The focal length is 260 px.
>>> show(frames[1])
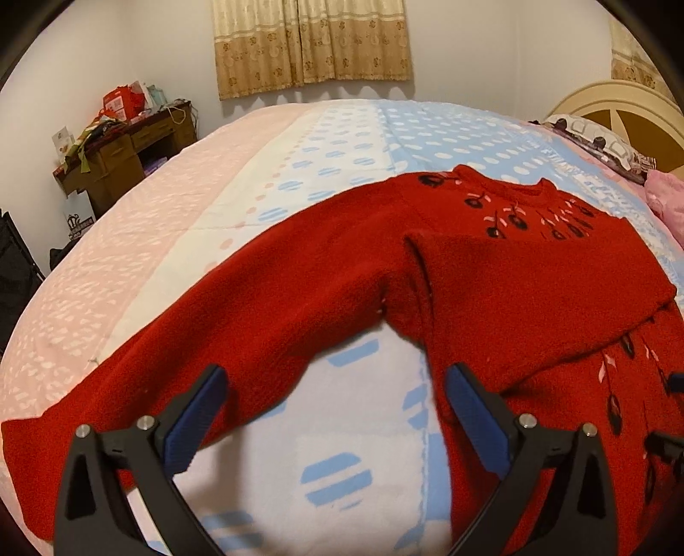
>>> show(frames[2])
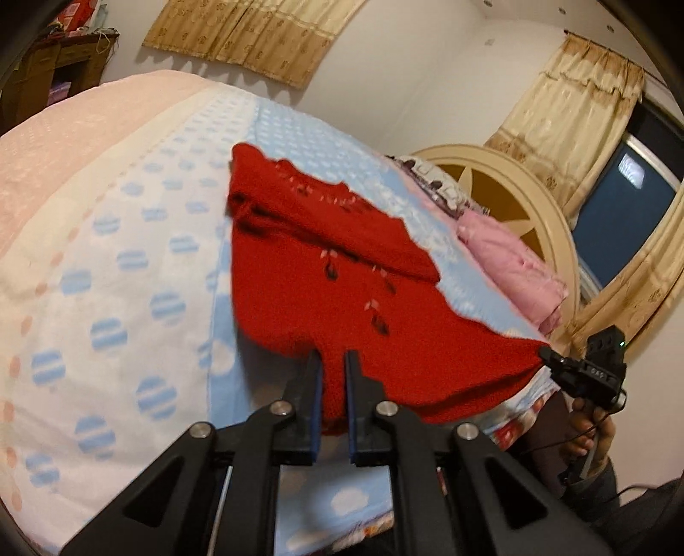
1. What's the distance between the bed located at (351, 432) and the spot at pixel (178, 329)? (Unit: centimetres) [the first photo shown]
About 11.0 cm.
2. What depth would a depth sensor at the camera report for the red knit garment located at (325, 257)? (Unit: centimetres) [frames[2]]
About 32.8 cm.
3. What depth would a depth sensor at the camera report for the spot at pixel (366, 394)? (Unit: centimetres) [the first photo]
About 12.2 cm.
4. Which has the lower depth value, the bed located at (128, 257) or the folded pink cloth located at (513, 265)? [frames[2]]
The bed.
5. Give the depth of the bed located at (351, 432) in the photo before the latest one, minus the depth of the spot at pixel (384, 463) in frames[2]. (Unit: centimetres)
4.4 cm.
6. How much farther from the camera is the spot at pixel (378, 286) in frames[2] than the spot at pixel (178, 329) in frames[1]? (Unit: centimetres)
21.8 cm.
